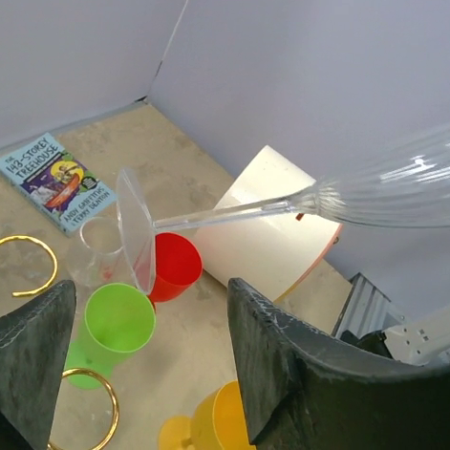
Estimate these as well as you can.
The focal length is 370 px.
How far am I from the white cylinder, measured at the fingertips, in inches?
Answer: Looks like 17.2 inches.
